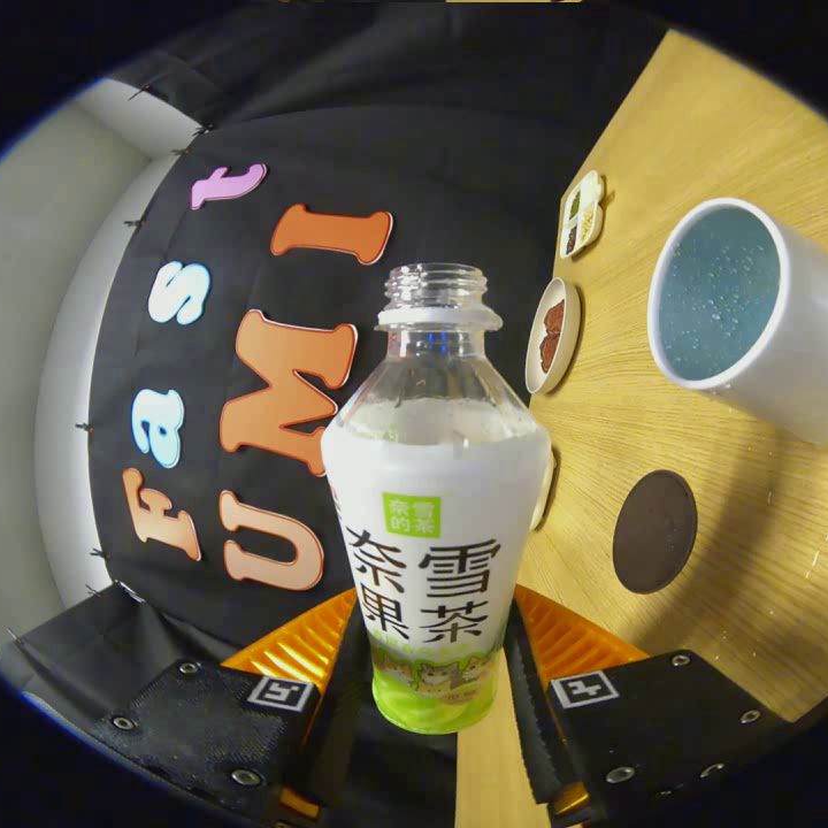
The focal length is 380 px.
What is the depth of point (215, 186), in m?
0.73
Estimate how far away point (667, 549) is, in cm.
18.7
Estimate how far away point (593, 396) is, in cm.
37.2
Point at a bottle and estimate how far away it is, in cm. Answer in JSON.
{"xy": [432, 438], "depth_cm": 7.9}
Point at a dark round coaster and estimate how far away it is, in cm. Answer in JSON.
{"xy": [658, 513], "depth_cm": 20.9}
